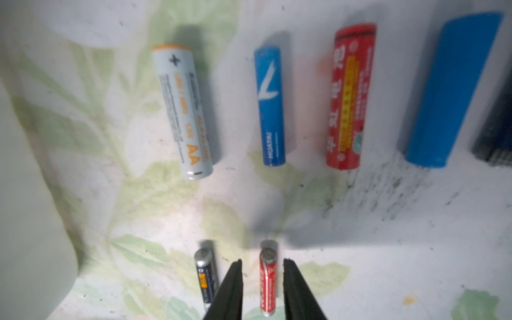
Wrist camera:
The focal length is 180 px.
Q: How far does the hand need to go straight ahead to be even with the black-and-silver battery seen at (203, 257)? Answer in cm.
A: Something like 0.6 cm.
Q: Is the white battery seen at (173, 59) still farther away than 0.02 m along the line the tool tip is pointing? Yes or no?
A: no
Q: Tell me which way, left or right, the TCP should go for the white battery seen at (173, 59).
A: Confirmed: left.
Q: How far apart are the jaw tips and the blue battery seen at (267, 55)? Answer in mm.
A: 93 mm.
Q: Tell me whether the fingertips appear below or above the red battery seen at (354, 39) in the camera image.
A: In the camera image, the fingertips are below the red battery seen at (354, 39).
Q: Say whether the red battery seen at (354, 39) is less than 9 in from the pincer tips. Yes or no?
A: yes
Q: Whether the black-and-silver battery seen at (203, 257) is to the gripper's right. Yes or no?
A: no
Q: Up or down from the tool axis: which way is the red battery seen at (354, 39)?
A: Shift up.
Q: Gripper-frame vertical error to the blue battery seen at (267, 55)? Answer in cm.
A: It's 9.2 cm up in the gripper's frame.
